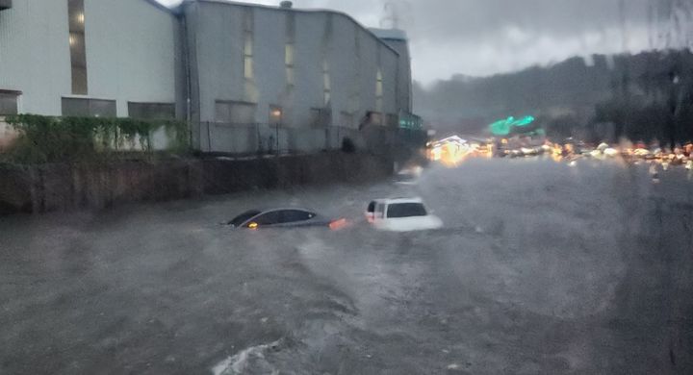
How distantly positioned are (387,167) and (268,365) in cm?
4155

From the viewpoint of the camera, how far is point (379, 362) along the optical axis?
817 cm

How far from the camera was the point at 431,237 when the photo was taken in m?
18.3

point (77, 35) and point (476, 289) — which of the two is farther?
point (77, 35)

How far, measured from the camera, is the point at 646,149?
12898mm

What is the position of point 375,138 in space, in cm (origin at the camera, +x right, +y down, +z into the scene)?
(211, -350, 4872)

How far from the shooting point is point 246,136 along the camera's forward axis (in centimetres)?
3456

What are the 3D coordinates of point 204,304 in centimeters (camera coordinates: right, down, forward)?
(-236, 194, 1125)

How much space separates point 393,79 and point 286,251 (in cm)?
4207

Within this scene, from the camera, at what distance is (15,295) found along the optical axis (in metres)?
12.1

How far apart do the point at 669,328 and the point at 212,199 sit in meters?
20.7

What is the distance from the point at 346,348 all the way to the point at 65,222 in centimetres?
1481

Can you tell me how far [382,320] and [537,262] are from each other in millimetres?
6511

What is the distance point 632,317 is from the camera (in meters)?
10.2

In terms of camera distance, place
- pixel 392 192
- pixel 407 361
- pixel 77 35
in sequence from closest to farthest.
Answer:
pixel 407 361 → pixel 77 35 → pixel 392 192

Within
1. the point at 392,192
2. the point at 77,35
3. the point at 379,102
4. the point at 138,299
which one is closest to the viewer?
the point at 138,299

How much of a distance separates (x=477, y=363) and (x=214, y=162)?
22610mm

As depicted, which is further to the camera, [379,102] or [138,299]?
[379,102]

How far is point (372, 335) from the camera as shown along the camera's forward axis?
9.34 m

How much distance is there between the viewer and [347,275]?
45.2 feet

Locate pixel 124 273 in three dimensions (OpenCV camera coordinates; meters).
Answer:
(-4.60, 1.78, 14.02)

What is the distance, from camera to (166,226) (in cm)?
2086

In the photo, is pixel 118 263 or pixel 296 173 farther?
pixel 296 173
